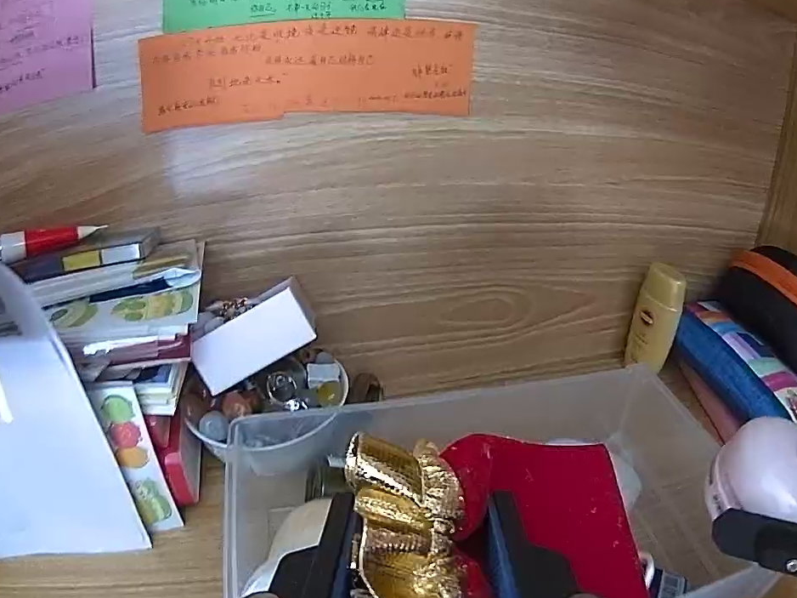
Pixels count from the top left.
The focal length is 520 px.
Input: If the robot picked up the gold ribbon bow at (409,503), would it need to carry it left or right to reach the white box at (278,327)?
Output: left
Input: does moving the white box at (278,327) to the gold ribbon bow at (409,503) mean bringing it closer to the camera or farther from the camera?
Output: closer
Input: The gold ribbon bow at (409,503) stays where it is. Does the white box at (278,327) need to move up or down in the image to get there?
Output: down
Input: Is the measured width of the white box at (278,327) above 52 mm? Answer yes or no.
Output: No.
